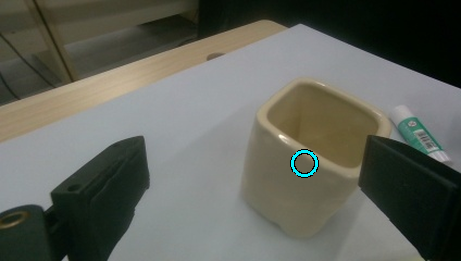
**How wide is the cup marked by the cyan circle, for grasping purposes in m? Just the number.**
0.073

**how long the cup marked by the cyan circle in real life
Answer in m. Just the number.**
0.124

